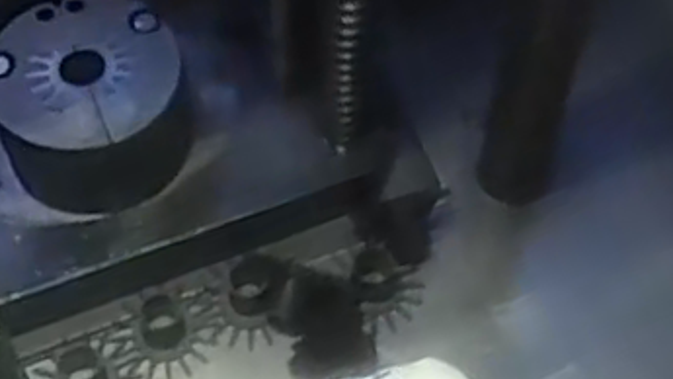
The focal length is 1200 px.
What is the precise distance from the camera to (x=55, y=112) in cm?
52.9

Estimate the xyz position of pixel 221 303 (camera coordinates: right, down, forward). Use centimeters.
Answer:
(-5.5, 5.5, 58.2)

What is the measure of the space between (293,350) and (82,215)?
118 mm

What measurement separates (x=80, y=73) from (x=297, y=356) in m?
0.164

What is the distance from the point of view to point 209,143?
0.591m

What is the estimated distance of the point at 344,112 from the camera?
0.566 metres

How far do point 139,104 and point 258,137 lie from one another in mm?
76

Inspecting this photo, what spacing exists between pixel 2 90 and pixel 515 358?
0.270 metres

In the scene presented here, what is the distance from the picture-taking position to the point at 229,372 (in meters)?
0.566

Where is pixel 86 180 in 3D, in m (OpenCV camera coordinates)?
(-0.120, -0.004, 0.584)

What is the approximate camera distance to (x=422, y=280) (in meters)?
0.589

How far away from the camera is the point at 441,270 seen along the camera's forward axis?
1.947ft

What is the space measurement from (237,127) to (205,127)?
1.5cm

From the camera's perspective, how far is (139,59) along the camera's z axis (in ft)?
1.794

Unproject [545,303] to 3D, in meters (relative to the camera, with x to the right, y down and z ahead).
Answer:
(0.105, 0.058, 0.603)

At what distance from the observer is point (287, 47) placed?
576 mm

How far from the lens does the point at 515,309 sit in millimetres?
592
